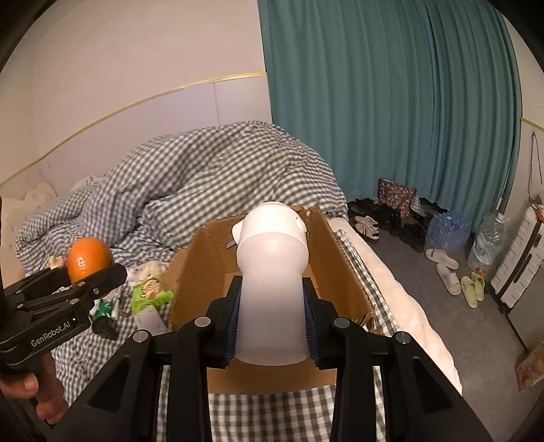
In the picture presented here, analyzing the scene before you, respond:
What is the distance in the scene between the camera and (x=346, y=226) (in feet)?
1.925

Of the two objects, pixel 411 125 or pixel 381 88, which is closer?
pixel 381 88

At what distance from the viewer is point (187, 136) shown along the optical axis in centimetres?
51.7

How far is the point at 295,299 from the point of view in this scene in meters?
0.098

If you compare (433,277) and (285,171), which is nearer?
(285,171)

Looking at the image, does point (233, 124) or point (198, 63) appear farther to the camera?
point (198, 63)

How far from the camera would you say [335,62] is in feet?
3.563

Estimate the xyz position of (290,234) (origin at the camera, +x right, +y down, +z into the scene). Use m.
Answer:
(0.010, 0.003, 0.113)

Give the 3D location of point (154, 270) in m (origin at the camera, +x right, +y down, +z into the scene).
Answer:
(-0.318, 0.113, 0.497)

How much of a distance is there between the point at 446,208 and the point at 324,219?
2.111 m

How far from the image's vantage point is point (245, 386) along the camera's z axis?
0.217 m

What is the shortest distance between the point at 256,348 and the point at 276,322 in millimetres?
16

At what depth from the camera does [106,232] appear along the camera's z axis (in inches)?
19.21

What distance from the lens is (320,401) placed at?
232 millimetres

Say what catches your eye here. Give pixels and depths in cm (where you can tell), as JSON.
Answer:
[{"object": "white bottle", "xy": [272, 289], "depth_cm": 9.9}, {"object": "checked bed", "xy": [272, 411]}]

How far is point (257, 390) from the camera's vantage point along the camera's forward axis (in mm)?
215

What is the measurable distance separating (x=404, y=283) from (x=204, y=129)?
1315mm

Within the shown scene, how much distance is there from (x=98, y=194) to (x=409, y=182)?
7.447 feet
